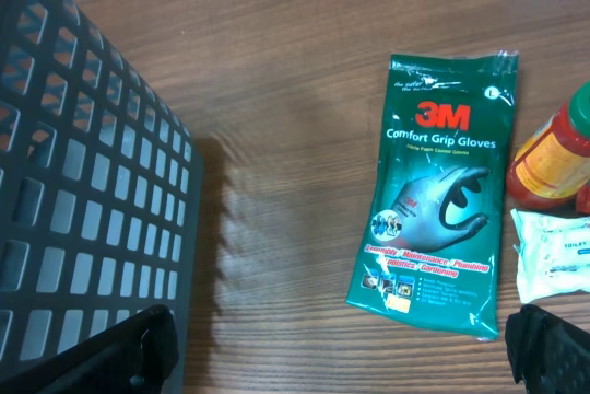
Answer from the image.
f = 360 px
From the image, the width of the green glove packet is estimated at 12.5cm.
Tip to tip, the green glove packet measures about 28.8cm.
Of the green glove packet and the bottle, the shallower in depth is the bottle.
